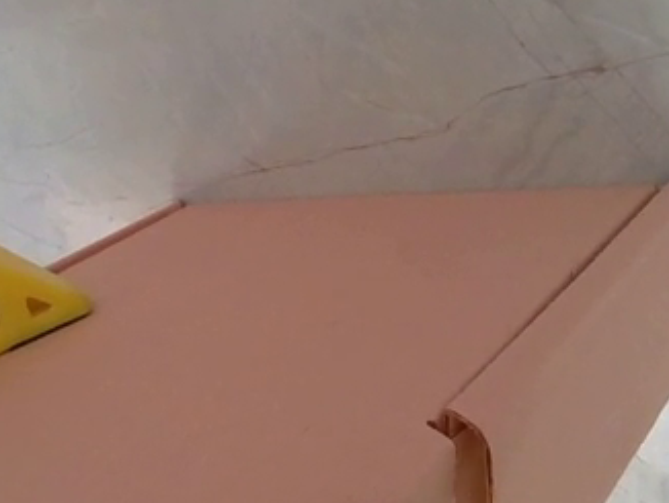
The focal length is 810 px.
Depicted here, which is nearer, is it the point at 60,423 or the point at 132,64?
the point at 60,423

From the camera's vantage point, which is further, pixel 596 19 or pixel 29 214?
pixel 29 214

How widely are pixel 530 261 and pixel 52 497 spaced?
0.095 m

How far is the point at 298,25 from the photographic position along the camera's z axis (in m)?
0.210

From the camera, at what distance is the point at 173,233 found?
0.745 ft

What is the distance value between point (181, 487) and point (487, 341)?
53mm

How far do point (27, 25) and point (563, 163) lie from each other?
0.180 metres

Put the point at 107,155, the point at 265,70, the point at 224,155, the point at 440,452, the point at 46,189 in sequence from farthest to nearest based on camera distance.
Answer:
1. the point at 46,189
2. the point at 107,155
3. the point at 224,155
4. the point at 265,70
5. the point at 440,452

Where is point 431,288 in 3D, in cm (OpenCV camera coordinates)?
(1.8, 0.7, 15.2)

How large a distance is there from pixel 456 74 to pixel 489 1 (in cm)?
1.8

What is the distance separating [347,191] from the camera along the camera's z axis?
0.223 m

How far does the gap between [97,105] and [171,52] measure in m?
0.041

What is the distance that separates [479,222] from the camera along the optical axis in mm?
180

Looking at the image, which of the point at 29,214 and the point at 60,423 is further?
the point at 29,214

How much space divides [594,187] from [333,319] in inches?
2.85

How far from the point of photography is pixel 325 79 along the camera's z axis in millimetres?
213

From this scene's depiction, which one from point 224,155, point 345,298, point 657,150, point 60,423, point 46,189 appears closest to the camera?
point 60,423

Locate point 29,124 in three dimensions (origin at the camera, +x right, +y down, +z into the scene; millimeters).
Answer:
(-111, -47, 287)

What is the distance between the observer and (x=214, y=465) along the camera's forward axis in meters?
0.111

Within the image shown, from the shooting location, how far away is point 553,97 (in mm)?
184

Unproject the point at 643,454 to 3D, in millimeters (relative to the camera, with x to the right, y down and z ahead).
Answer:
(76, 51, 208)

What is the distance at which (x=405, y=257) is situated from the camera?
17.0 centimetres

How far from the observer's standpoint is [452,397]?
0.116 meters
